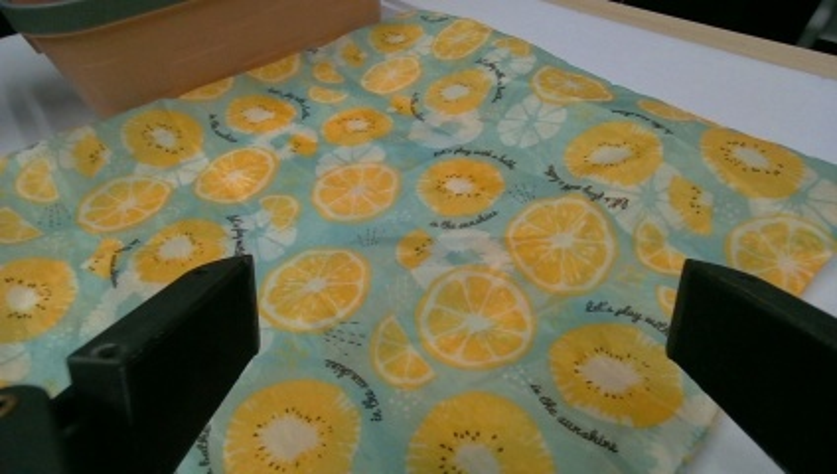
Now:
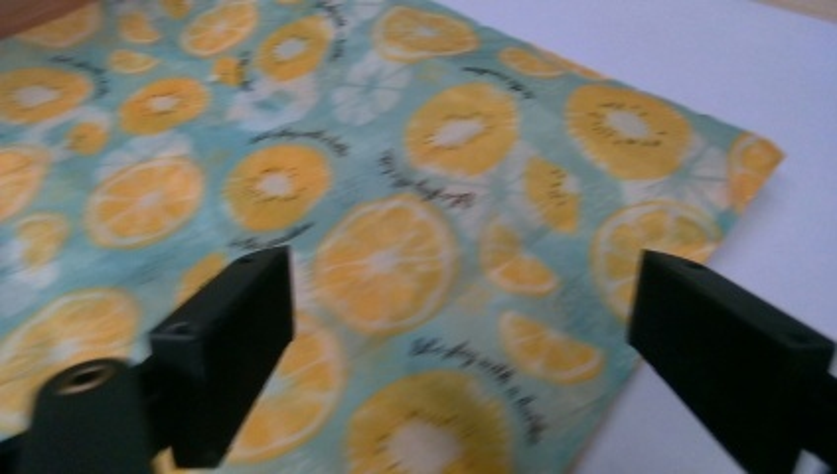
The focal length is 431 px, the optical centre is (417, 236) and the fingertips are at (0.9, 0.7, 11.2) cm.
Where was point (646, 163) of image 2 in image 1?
[769, 186]
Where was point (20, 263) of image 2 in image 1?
[269, 226]
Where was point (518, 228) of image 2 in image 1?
[664, 227]
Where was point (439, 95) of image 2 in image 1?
[592, 128]
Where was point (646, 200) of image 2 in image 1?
[770, 214]
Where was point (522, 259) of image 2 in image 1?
[668, 250]
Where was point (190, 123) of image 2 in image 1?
[380, 140]
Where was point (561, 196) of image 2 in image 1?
[698, 206]
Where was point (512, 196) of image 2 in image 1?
[659, 203]
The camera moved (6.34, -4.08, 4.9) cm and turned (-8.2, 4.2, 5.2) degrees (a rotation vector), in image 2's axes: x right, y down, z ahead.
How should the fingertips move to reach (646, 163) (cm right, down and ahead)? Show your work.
Match in image 1: (769, 186)
Lens distortion: small
Corrected for the turn = (769, 186) rotated by (8.2, -4.2, -5.2) degrees = (721, 97)
Parallax in x = 721 − 646 = 75 px
Pixels from centre = 721 − 417 = 304 px
Depth = (focal length × move right − pixels from centre × move ahead) / parallax = (431 × 6.34 − 304 × 4.9) / 75 = (2732.54 − 1489.6) / 75 = 1242.94 / 75 = 16.6 cm
Right of the camera = (x − centre x) × depth / focal length = (646 − 417) × 16.6 / 431 = 8.8 cm
Down from the camera = (y − centre y) × depth / focal length = (163 − 236) × 16.6 / 431 = -2.8 cm
From the fingertips = (right, down, depth) − fingertips = (8.8, -2.8, 16.6) − (0.9, 0.7, 11.2) = (7.9, -3.5, 5.4) cm
If I closed now, would that point be between the fingertips? no
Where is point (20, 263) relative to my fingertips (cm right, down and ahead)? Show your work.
Match in image 1: (269, 226)
Lens distortion: small
Corrected for the turn = (269, 226) rotated by (8.2, -4.2, -5.2) degrees = (228, 178)
Parallax in x = 228 − 20 = 208 px
Pixels from centre = 228 − 417 = -189 px
Depth = (focal length × move right − pixels from centre × move ahead) / parallax = (431 × 6.34 − (-189) × 4.9) / 208 = (2732.54 − (-926.1)) / 208 = 3658.64 / 208 = 17.6 cm
Right of the camera ≈ -16.4 cm
Down from the camera ≈ 1.1 cm
From the fingertips = (right, down, depth) − fingertips = (-16.4, 1.1, 17.6) − (0.9, 0.7, 11.2) = (-17.3, 0.4, 6.4) cm
If I closed now, would that point be between the fingertips? no
